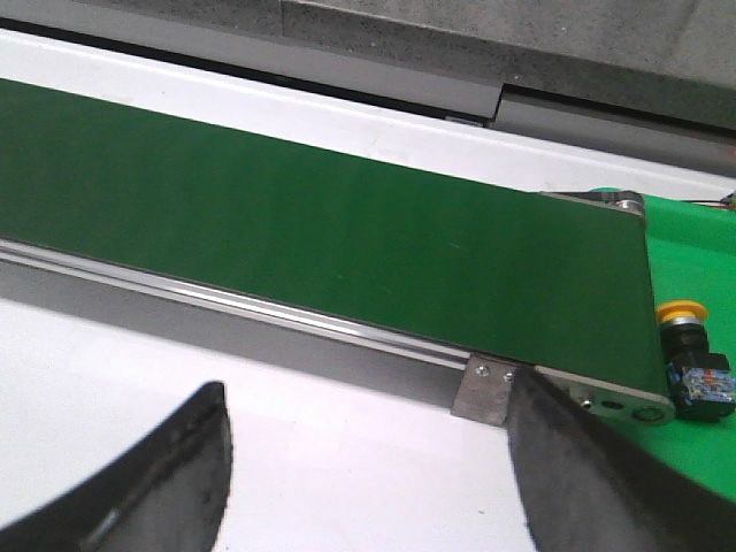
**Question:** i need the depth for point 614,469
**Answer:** Approx. 7.6 cm

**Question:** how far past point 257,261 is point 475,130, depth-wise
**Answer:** Approx. 23.3 cm

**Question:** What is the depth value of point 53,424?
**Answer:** Approx. 34.1 cm

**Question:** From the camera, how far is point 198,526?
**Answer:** Approx. 9.2 cm

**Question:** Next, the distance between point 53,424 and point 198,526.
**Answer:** Approx. 30.0 cm

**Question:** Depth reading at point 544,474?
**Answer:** Approx. 9.5 cm

